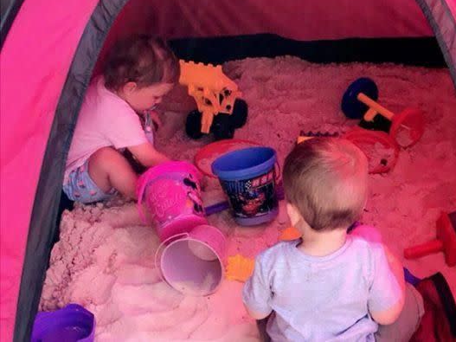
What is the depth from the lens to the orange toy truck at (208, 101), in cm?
189.3
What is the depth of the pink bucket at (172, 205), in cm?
156.5
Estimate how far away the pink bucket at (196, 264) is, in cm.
152.1
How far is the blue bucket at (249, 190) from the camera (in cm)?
158.8
